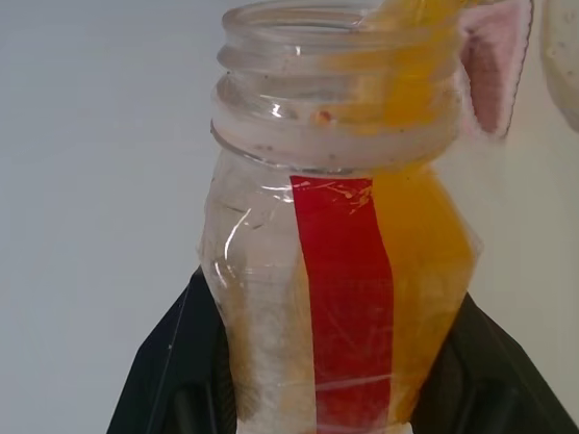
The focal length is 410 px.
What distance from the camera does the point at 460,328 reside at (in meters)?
0.063

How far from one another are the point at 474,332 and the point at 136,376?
52mm

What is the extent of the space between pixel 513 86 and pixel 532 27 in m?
0.049

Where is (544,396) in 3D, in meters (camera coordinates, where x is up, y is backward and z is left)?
(-0.027, -0.061, -0.038)

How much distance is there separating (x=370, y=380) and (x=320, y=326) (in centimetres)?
1.4

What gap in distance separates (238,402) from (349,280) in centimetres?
3.3

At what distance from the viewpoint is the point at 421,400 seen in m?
0.072

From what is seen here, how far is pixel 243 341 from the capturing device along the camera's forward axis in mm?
66

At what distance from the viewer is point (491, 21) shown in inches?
15.44

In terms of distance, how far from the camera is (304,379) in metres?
0.067

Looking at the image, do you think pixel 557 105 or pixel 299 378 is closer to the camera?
pixel 299 378

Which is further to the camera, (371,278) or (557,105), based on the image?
(557,105)

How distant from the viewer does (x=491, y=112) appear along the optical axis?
38.6 centimetres

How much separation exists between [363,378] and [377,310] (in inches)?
0.54

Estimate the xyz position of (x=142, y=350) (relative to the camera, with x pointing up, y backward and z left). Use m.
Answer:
(-0.021, -0.064, 0.024)

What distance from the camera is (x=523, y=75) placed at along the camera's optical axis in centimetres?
36.1

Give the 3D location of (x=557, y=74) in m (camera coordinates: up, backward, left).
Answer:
(0.110, -0.320, -0.207)

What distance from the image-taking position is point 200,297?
0.071 meters

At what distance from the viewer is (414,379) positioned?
67mm

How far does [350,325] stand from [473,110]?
0.400 meters
